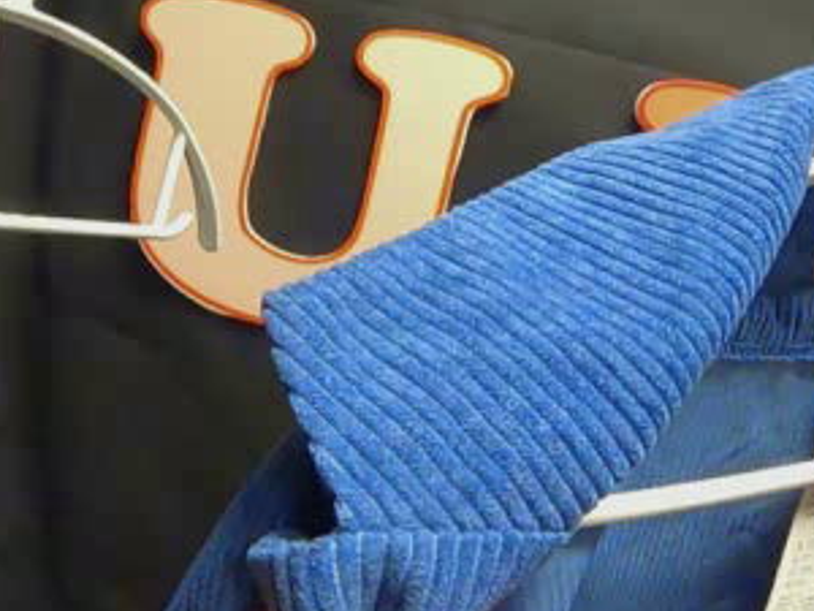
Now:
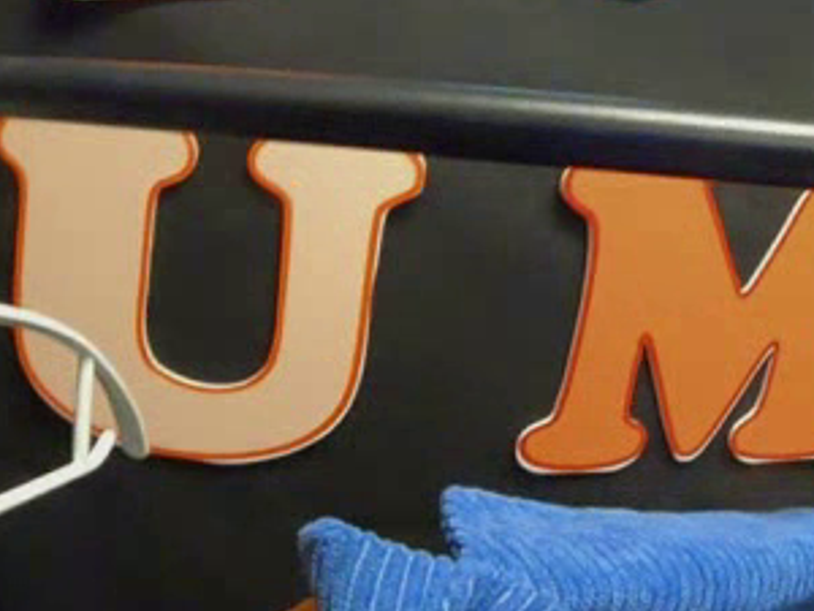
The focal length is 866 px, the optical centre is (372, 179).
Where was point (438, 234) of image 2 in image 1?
[517, 143]
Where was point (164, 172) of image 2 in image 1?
[284, 56]
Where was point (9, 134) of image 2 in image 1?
[155, 12]
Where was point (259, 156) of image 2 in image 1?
[368, 48]
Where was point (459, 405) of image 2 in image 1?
hidden
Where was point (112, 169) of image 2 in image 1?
[239, 50]
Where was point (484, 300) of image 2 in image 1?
hidden
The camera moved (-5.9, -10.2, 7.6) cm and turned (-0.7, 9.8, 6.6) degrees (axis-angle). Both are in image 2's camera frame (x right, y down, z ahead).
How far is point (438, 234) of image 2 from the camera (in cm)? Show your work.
Match in image 1: (517, 143)
Lens distortion: too large to triangulate
Depth by eye: about 65.2 cm
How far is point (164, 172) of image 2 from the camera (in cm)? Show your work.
Match in image 1: (284, 56)
Lens distortion: too large to triangulate
Depth by eye: about 62.0 cm
